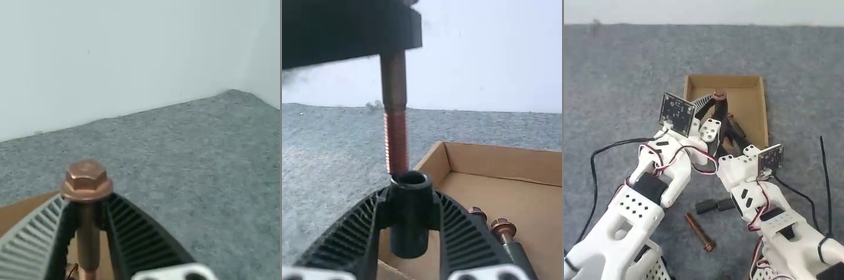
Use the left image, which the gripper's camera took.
> From this photo, how wide is the bolt @ x=87, y=180? I need it in millimeters.
18
> depth of the bolt @ x=87, y=180
I need it in millimeters.
102
